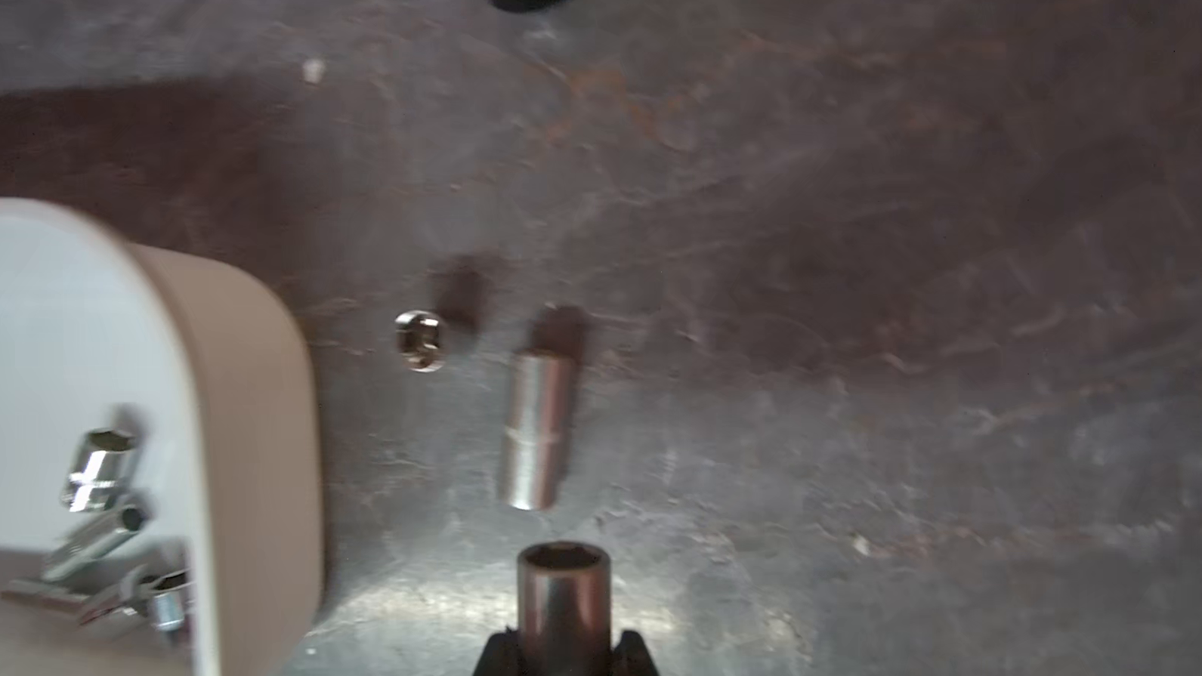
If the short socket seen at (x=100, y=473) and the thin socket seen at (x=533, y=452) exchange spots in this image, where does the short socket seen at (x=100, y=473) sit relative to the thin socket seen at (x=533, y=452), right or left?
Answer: right
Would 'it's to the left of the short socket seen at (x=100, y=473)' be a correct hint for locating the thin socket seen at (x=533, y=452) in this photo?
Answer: no
